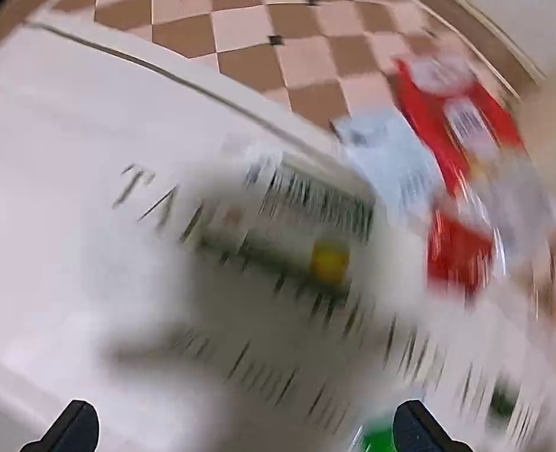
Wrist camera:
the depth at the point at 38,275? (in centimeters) around 17.8 cm
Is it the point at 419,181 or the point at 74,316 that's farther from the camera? the point at 419,181
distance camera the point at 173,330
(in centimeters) around 19.6 cm
